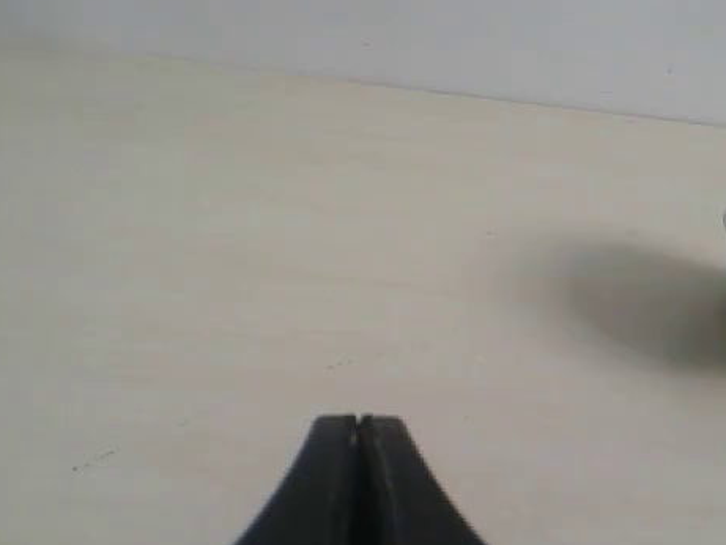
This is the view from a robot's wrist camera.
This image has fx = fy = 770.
depth at the spot at pixel 570,495: 13.0 inches.
the spot at pixel 585,400 z distance from camera: 14.9 inches.
Euclidean the spot at pixel 655,109–the spot at pixel 679,303: 10.7 inches.
